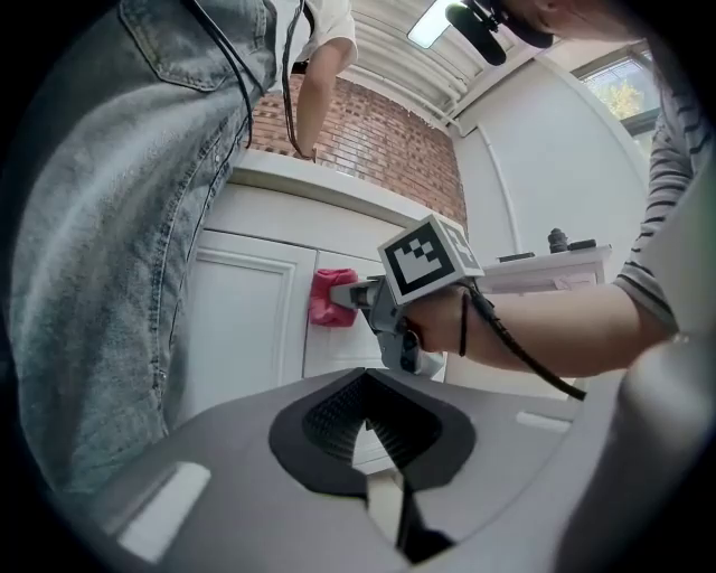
| pixel of the cloth | (322, 312) |
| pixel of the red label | Not visible. |
| the cabinet near (241, 326) distance to camera (cm) | 22.5 |
| point (337, 147) depth from viewpoint (cm) | 81.7 |
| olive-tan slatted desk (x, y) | Not in the image. |
